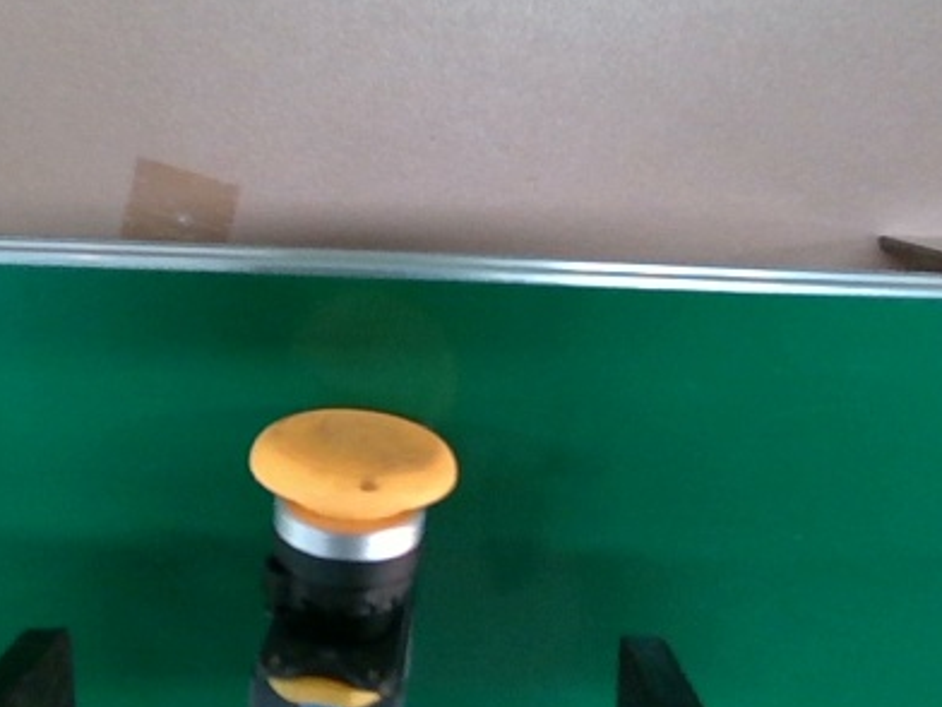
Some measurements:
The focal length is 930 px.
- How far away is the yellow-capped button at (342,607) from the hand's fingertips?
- 0.9 centimeters.
